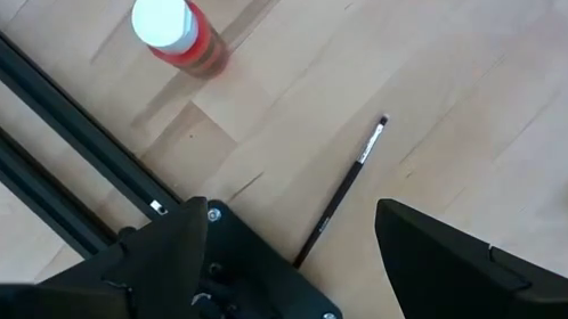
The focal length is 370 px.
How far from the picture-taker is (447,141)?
270 mm

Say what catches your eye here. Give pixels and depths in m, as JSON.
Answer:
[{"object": "thin brush", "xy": [346, 187], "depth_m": 0.269}, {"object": "small red pot", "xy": [165, 24], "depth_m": 0.163}]

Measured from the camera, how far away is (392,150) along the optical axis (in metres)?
0.270

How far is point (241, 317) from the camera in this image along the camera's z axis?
0.210 m

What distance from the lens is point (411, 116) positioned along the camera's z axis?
0.268m

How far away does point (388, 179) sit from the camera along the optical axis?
0.892 ft

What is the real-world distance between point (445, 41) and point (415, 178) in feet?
0.321

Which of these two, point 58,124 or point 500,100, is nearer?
point 58,124

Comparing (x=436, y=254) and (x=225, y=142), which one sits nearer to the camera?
(x=436, y=254)

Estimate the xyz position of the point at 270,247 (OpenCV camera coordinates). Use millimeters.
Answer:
(-9, 60, 252)

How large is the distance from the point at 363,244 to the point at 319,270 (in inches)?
1.47

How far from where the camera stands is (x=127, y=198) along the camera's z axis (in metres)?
0.270

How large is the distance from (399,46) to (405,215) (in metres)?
0.200

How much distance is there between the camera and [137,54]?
10.24 inches

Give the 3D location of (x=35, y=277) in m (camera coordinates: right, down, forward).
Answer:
(-0.194, 0.092, 0.275)

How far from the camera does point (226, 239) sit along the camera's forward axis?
250 mm

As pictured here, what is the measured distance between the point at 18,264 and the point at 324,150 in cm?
25.2
